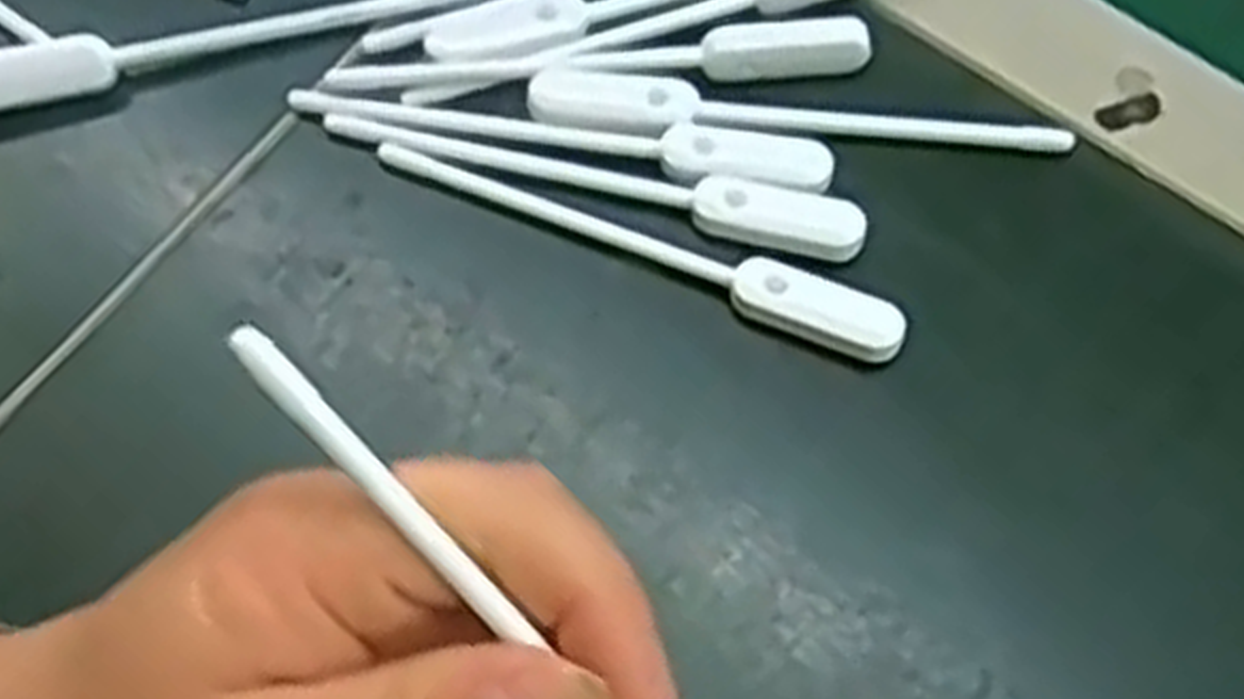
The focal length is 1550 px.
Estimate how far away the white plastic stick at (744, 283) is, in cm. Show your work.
Edge pixels: (378, 148), (904, 342)
True size ~ 14.3 cm
Size in the image = sqrt((904 - 378)**2 + (342 - 148)**2) = 561 px
Distance = focal length * true size / size in the image = 1550 * 14.3 / 561 = 39.5 cm
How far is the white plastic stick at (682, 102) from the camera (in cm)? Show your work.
Edge pixels: (527, 95), (1072, 134)
True size ~ 14.2 cm
Size in the image = sqrt((1072 - 527)**2 + (134 - 95)**2) = 546 px
Distance = focal length * true size / size in the image = 1550 * 14.2 / 546 = 40.3 cm
